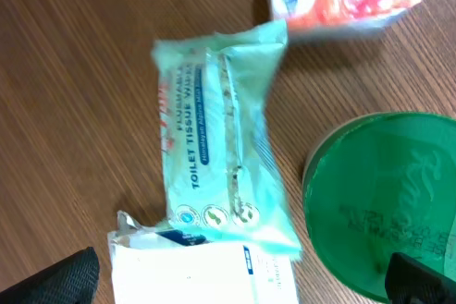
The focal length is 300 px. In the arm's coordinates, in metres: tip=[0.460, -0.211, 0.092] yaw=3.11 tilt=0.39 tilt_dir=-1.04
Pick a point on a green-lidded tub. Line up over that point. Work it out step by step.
Green-lidded tub: pixel (411, 205)
Going straight down, the gripper lands at: (276, 192)
Gap right in the picture ≈ 0.052 m
Gap up in the picture ≈ 0.019 m, ignoring height (the point only appears below the landing spot because of the viewpoint)
Picture right, in the arm's axes = (cos(yaw), sin(yaw)) = (cos(3.11), sin(3.11)) = (-1.000, 0.032)
Picture up, in the arm's axes = (-sin(yaw), cos(yaw)) = (-0.032, -1.000)
Move = gap right × picture right + gap up × picture up = 0.052 × (-1.000, 0.032) + 0.019 × (-0.032, -1.000) = (-0.053, -0.017) m
New position = tip + move = (0.460, -0.211) + (-0.053, -0.017) = (0.407, -0.228) m
Distance to move = √((-0.053)² + (-0.017)²) = 0.056 m
Lined up before moving (within 0.02 m)? 0.056 ≥ 0.02, so no
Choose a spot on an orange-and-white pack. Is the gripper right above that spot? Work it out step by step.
Orange-and-white pack: pixel (346, 5)
Going straight down, the gripper lands at: (276, 192)
Gap right in the picture ≈ 0.037 m
Gap up in the picture ≈ 0.106 m
Picture right, in the arm's axes = (cos(yaw), sin(yaw)) = (cos(3.11), sin(3.11)) = (-1.000, 0.032)
Picture up, in the arm's axes = (-sin(yaw), cos(yaw)) = (-0.032, -1.000)
Move = gap right × picture right + gap up × picture up = 0.037 × (-1.000, 0.032) + 0.106 × (-0.032, -1.000) = (-0.040, -0.105) m
New position = tip + move = (0.460, -0.211) + (-0.040, -0.105) = (0.420, -0.316) m
Distance to move = √((-0.040)² + (-0.105)²) = 0.112 m
Lined up (within 0.02 m)? 0.112 ≥ 0.02, so no
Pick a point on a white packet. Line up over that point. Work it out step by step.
White packet: pixel (203, 279)
Going straight down, the gripper lands at: (276, 192)
Gap right in the picture ≈ -0.042 m
Gap up in the picture ≈ -0.054 m
Picture right, in the arm's axes = (cos(yaw), sin(yaw)) = (cos(3.11), sin(3.11)) = (-1.000, 0.032)
Picture up, in the arm's axes = (-sin(yaw), cos(yaw)) = (-0.032, -1.000)
Move = gap right × picture right + gap up × picture up = -0.042 × (-1.000, 0.032) + (-0.054) × (-0.032, -1.000) = (0.044, 0.053) m
New position = tip + move = (0.460, -0.211) + (0.044, 0.053) = (0.504, -0.158) m
Distance to move = √(0.044² + 0.053²) = 0.069 m
Lined up before moving (within 0.02 m)? 0.069 ≥ 0.02, so no
